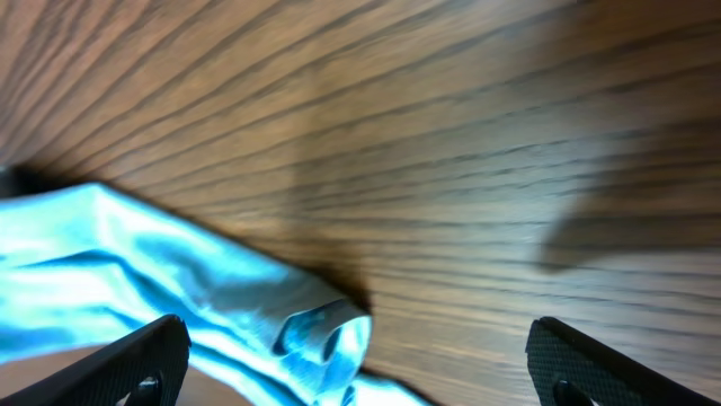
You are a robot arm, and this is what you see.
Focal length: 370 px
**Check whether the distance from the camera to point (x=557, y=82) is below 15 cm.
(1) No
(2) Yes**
2

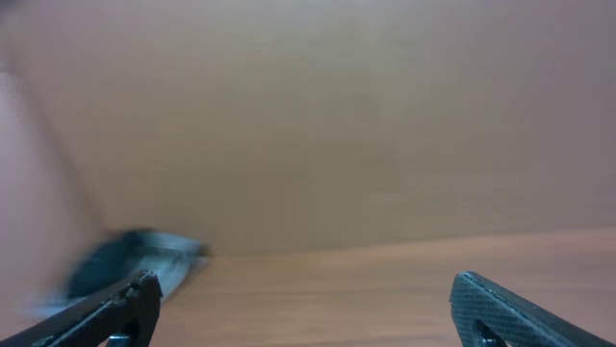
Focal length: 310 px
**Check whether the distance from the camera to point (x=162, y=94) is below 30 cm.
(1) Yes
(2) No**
2

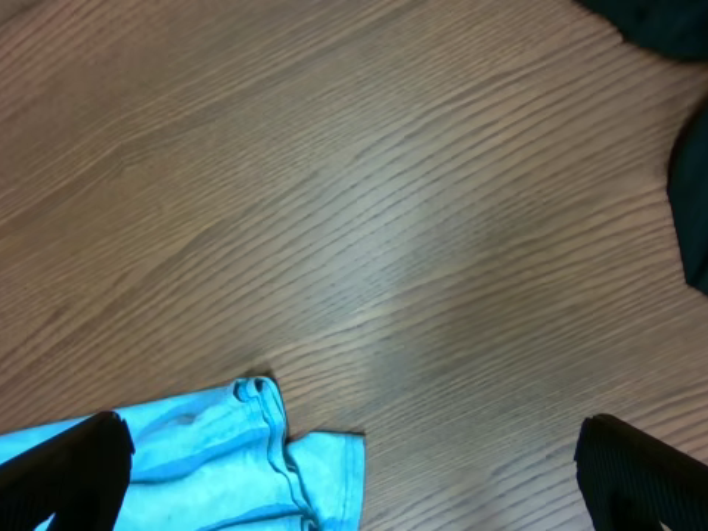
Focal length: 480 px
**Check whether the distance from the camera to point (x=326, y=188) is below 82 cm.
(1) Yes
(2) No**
1

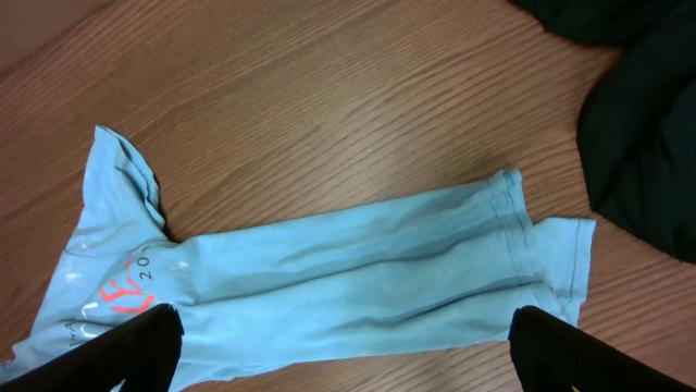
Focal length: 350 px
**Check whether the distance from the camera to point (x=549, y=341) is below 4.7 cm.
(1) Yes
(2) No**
2

